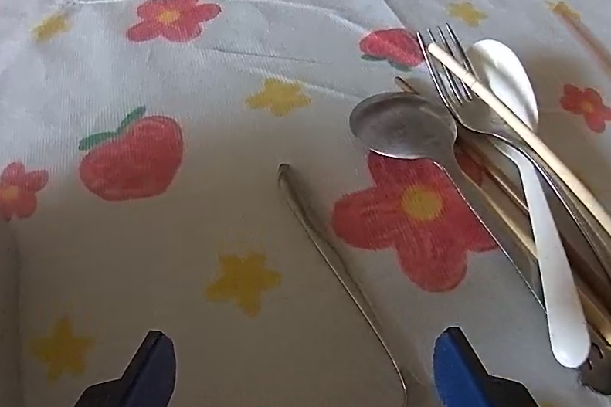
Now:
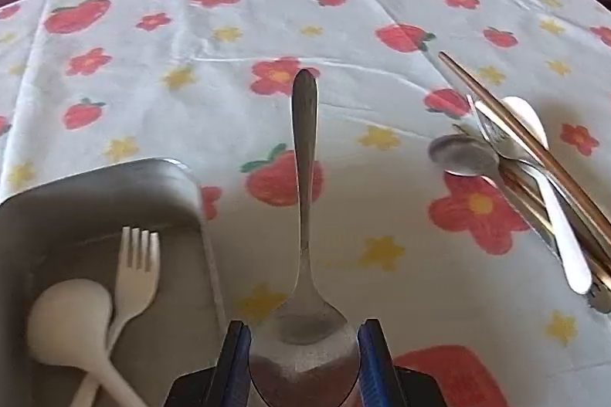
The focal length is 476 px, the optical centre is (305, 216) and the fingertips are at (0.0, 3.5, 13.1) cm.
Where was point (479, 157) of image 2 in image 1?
[428, 130]
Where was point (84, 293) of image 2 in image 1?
out of view
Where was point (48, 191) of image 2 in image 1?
out of view
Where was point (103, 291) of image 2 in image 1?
out of view
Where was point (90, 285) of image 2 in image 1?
out of view
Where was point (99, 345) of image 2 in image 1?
out of view
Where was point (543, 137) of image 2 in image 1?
[532, 102]
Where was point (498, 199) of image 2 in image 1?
[451, 196]
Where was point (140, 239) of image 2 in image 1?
out of view
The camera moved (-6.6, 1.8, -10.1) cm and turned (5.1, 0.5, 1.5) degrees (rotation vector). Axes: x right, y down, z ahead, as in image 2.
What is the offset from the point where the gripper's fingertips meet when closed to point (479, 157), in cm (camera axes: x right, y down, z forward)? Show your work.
Match in image 1: (428, 130)
Lens distortion: too large to triangulate
Depth by eye ≈ 30.2 cm
Right of the camera ≈ 11.6 cm
Down from the camera ≈ -3.9 cm
Offset = (right, down, depth) - fingertips = (11.6, -3.9, 30.2) - (0.0, 3.5, 13.1) = (11.6, -7.4, 17.1) cm
Between the fingers? no
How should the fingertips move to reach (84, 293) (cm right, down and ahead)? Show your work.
Match in image 1: out of view, so can't triangulate
Depth by eye ≈ 23.1 cm
Right of the camera ≈ -11.7 cm
Down from the camera ≈ 4.1 cm
Offset = (right, down, depth) - fingertips = (-11.7, 4.1, 23.1) - (0.0, 3.5, 13.1) = (-11.7, 0.6, 10.0) cm
Between the fingers? no
